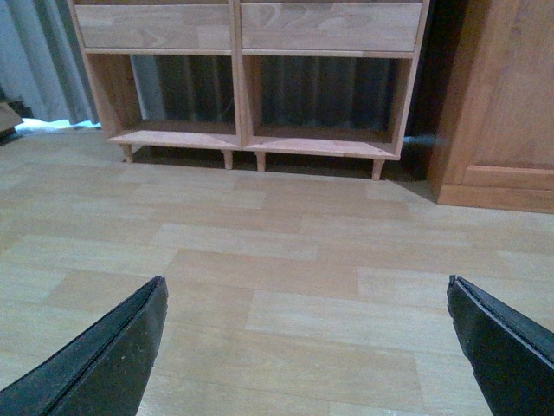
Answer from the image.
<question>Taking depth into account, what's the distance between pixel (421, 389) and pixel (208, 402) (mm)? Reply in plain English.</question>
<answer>It comes to 380mm.</answer>
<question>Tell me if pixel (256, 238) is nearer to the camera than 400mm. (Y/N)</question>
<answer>N</answer>
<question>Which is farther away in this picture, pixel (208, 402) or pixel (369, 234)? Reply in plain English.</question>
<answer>I'd go with pixel (369, 234).</answer>
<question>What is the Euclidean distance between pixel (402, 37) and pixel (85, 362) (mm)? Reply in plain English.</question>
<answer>It's about 1213mm.</answer>
